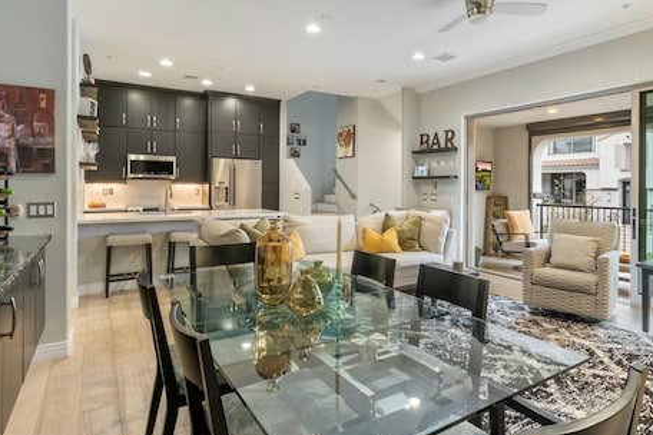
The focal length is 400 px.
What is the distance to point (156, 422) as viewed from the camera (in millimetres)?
2383

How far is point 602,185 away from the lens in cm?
1181

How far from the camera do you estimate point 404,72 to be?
5736 mm

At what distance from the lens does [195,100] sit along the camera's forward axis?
7483mm

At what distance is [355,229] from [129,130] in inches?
181

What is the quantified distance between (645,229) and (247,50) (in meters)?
4.94

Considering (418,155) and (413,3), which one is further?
(418,155)

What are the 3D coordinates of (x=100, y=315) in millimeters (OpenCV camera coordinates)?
(-2181, 941, 4207)

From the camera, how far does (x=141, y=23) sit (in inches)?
166

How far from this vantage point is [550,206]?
25.6 ft

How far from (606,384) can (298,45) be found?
171 inches

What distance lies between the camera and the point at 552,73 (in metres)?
4.54

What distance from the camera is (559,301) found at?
3717 mm

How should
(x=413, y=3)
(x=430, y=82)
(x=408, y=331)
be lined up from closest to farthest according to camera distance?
(x=408, y=331) < (x=413, y=3) < (x=430, y=82)

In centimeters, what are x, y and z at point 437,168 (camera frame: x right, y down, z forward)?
(181, -81, 633)

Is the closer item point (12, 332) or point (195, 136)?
point (12, 332)

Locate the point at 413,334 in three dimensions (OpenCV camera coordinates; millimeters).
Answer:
(397, 519, 1820)

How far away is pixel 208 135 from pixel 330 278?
5.95 meters

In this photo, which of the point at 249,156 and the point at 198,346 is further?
the point at 249,156

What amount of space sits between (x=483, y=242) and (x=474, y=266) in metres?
2.16

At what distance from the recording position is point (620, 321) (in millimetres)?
3679

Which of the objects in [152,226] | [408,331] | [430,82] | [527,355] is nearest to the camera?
[527,355]

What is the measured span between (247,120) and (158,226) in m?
3.17
